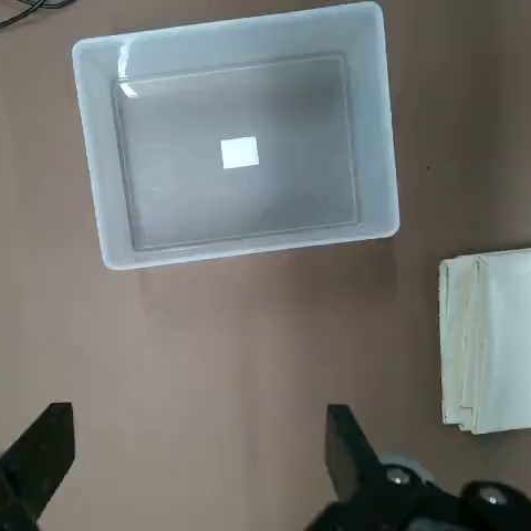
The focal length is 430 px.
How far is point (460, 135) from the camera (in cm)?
54.6
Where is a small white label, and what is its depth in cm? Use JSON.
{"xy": [239, 152], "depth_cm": 55.3}
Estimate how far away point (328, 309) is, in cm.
57.1
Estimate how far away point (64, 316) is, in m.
0.57
